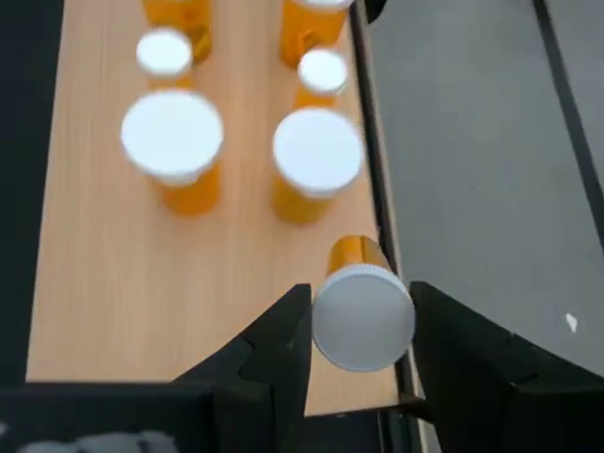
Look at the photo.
- Length of the straight line joining the shelf located at column 92, row 290 and the placed bottles located at column 175, row 136? (in cm) Answer in JSON.
- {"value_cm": 10.3}
- What is the distance between the camera and the placed bottles located at column 175, row 136? (in cm) Answer in JSON.
- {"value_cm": 18.9}
- Estimate depth: the surface at column 302, row 398. (in cm) Answer in JSON.
- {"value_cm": 8.5}
